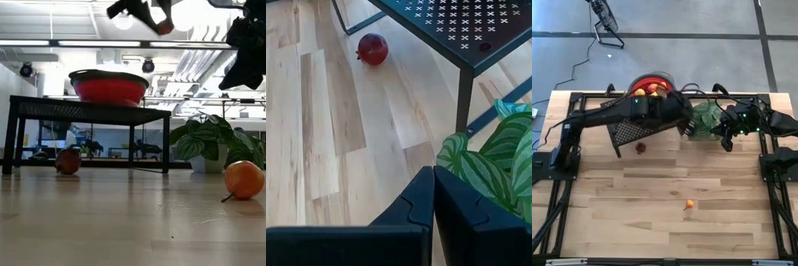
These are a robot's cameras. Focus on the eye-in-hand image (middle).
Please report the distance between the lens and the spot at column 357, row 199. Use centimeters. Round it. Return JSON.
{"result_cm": 29}
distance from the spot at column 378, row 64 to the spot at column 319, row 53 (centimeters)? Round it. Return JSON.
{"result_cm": 13}
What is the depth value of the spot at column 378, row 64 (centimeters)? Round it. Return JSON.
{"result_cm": 40}
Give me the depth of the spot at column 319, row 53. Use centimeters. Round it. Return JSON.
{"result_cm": 45}
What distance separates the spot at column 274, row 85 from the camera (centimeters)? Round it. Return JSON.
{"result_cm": 42}
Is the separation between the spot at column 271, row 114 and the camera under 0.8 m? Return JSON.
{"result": true}
